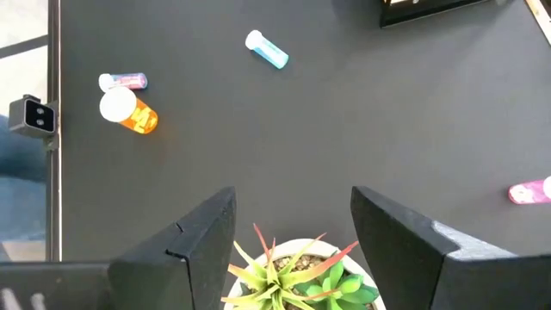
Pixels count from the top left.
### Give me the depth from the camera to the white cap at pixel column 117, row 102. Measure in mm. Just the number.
355

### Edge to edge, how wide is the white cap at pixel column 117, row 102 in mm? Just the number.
47

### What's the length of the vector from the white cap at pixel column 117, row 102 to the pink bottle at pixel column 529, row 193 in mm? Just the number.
497

